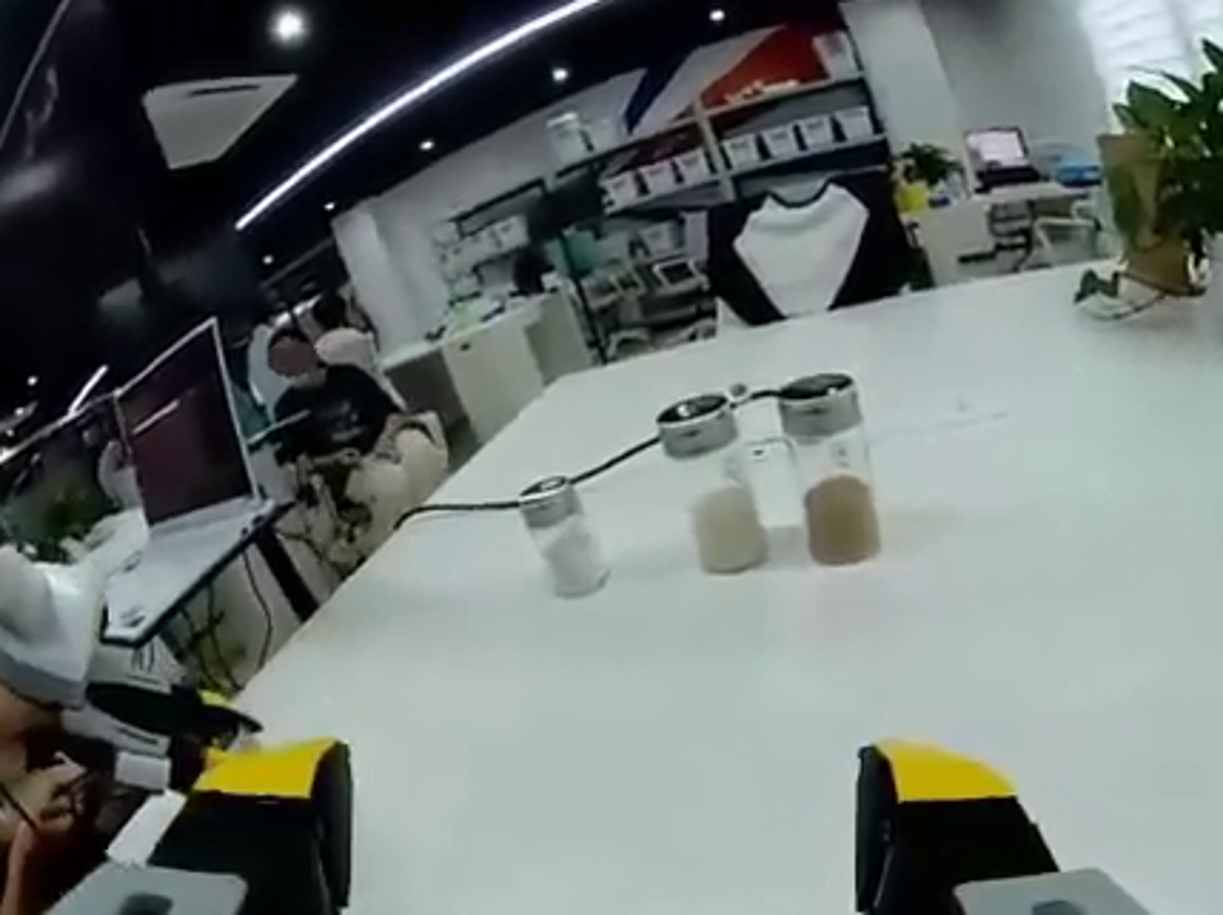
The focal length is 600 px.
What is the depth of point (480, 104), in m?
4.775
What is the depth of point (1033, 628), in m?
0.269
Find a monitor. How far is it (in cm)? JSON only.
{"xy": [175, 411], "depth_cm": 66.3}
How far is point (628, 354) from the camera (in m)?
4.736
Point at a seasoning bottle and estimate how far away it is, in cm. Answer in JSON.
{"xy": [697, 428], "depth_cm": 40.3}
